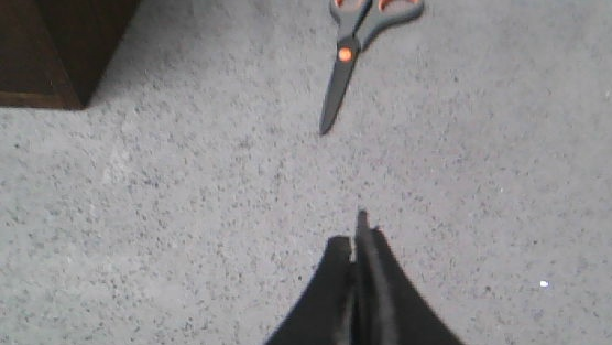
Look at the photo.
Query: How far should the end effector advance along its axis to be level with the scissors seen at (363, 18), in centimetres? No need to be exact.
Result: 36
